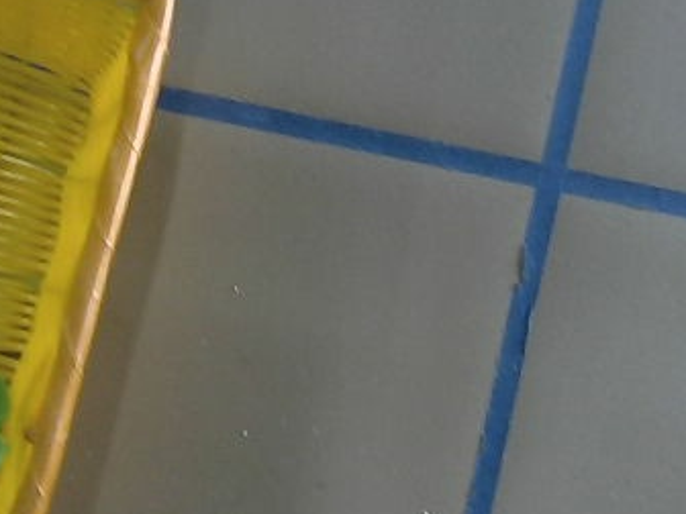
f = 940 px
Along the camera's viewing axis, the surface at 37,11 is 34.1 cm out.
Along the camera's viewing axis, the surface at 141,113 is 31.5 cm out.
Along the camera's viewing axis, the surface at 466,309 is 37.1 cm out.
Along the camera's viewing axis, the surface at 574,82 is 37.2 cm out.
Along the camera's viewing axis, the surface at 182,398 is 37.6 cm out.
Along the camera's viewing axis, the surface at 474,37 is 37.4 cm out.
